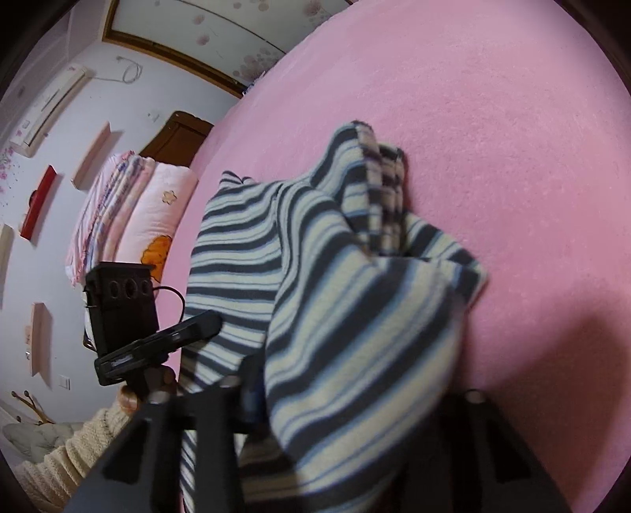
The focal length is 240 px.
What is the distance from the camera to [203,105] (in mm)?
1570

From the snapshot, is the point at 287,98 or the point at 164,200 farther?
the point at 164,200

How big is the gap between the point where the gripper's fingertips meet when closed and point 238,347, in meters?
0.06

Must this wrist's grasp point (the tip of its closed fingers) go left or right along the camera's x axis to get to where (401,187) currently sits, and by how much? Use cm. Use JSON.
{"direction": "right", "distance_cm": 3.4}

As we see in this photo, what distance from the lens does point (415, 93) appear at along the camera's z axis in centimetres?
10.3

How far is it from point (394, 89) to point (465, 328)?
0.15 metres

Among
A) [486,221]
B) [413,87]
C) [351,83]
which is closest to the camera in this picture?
[486,221]

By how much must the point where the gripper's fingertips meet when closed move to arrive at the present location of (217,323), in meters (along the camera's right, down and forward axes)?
(-0.074, 0.001, 0.035)

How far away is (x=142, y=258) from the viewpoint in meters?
0.77

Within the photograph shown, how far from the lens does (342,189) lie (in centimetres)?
9.4

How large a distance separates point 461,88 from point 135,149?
1998 mm

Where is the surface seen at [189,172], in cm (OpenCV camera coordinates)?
(-56.8, -44.2, 90.3)

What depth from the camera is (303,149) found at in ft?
0.61

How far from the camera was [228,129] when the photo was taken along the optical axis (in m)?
0.95

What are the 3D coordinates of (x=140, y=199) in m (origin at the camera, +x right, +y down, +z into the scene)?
(-0.731, -0.300, 0.777)

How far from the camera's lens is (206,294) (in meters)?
0.18

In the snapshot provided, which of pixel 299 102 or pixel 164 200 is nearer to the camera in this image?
pixel 299 102

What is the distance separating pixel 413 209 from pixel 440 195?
13mm

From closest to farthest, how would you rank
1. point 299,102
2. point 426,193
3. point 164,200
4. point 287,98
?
point 426,193 < point 299,102 < point 287,98 < point 164,200

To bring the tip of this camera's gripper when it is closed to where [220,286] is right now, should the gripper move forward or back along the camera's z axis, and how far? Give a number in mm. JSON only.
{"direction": "forward", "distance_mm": 45}

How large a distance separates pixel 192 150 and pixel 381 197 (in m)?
1.84

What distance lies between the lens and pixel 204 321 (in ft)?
0.54

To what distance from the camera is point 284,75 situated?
0.52 m

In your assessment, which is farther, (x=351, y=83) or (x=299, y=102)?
(x=299, y=102)

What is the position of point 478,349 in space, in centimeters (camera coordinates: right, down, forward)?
(4.6, 2.2, 5.6)

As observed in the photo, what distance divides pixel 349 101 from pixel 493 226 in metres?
0.16

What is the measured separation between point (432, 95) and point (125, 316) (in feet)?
0.96
